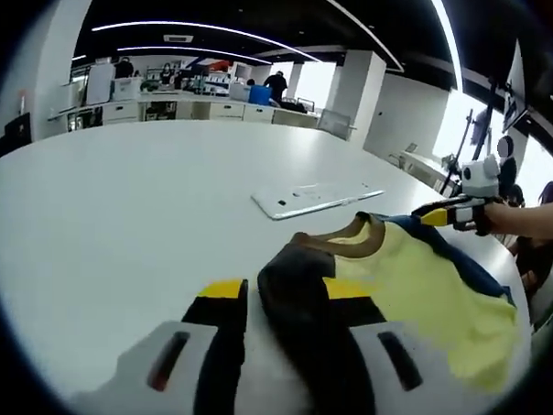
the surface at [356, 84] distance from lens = 128 inches
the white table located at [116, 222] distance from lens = 6 inches
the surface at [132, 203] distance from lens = 7 inches
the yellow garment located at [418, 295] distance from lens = 6 inches
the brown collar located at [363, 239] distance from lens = 8 inches
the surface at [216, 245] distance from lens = 7 inches
